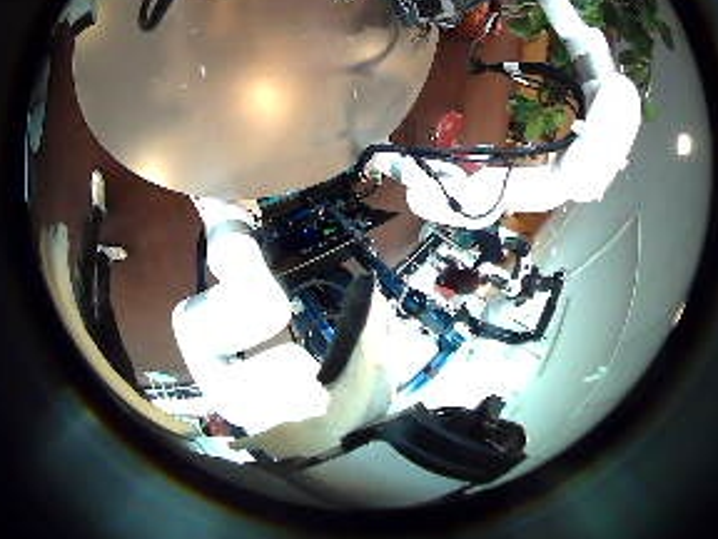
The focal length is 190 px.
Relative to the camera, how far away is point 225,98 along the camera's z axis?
17.0 centimetres

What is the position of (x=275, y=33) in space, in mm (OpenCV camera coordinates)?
(-150, -328, 115)

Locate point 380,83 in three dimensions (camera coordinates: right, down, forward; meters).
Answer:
(0.047, -0.406, 0.279)

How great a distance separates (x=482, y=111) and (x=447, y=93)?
1497 millimetres

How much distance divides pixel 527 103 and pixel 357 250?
6.626ft

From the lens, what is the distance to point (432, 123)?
147.3 centimetres

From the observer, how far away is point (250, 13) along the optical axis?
0.069 metres

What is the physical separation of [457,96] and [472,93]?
524 mm

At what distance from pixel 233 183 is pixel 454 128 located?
175.0cm

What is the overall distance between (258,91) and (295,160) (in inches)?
6.22

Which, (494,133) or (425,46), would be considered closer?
(425,46)

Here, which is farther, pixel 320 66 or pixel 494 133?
pixel 494 133

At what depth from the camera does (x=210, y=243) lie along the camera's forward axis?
0.271 metres

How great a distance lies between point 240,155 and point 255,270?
0.656 ft

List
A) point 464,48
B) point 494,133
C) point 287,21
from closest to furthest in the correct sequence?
point 287,21, point 464,48, point 494,133

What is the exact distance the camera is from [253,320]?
22.7 cm

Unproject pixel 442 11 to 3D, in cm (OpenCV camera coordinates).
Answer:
(15.1, -39.9, 8.3)

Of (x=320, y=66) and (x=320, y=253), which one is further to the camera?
(x=320, y=253)

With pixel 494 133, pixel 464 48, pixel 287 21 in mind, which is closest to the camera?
pixel 287 21

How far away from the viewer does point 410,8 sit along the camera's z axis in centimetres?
9.5

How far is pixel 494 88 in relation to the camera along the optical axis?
177.9 cm

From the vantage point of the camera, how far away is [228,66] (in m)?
0.129

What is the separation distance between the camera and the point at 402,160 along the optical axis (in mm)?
425
